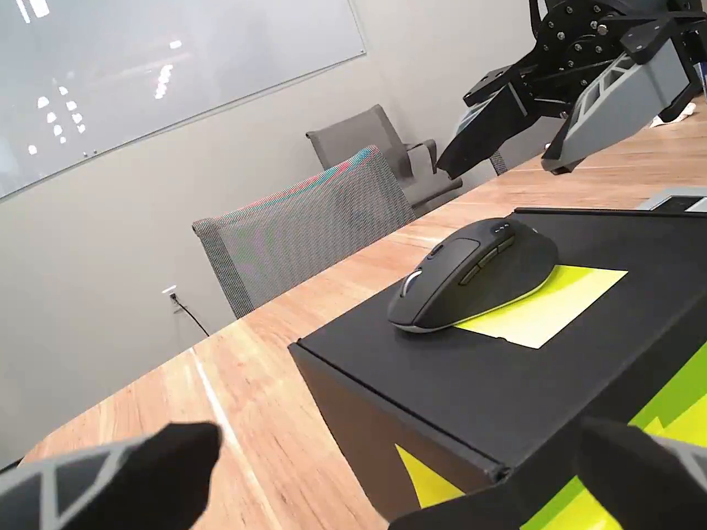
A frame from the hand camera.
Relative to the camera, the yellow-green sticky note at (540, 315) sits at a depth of 27.6 centimetres.
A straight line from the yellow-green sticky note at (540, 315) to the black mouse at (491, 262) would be 4.2 centimetres long.
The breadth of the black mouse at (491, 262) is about 5.1 centimetres.
